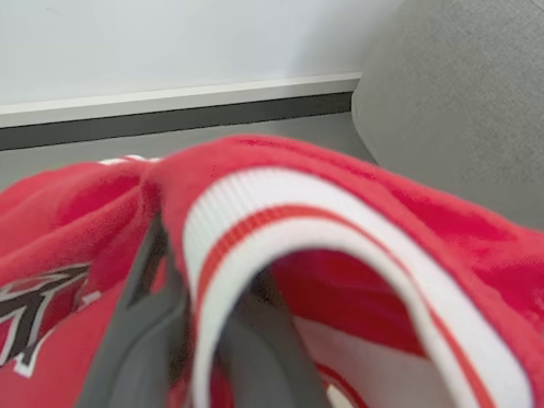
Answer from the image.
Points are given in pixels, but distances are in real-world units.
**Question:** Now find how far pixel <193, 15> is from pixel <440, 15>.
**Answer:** The straight-line distance between pixel <440, 15> and pixel <193, 15> is 270 mm.

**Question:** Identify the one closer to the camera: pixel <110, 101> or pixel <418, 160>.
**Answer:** Between pixel <110, 101> and pixel <418, 160>, the lens is nearest to pixel <418, 160>.

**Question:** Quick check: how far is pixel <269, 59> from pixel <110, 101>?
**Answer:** The straight-line distance between pixel <269, 59> and pixel <110, 101> is 222 mm.

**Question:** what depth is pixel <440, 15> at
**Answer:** In camera coordinates, pixel <440, 15> has a depth of 531 mm.

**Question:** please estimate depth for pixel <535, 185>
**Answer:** Measured from the camera, pixel <535, 185> is 459 mm away.

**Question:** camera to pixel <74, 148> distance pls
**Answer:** Pixel <74, 148> has a depth from the camera of 660 mm.

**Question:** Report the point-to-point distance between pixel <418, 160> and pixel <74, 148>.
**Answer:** Measured in 3D, the distance from pixel <418, 160> to pixel <74, 148> is 410 mm.

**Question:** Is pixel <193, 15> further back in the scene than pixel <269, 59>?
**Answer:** no

